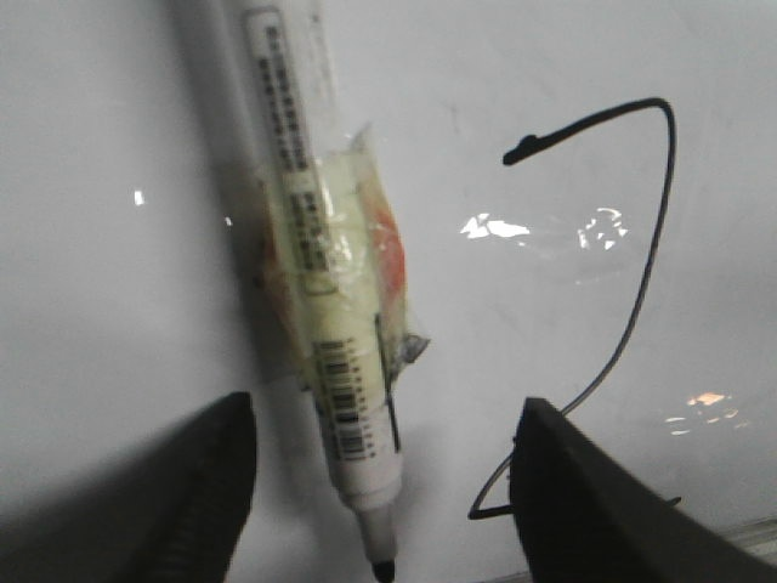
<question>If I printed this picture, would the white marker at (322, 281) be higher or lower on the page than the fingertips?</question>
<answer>In the picture, the white marker at (322, 281) appears higher than the fingertips.</answer>
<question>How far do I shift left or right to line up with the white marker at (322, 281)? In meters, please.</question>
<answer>It comes to 0.011 meters left.</answer>
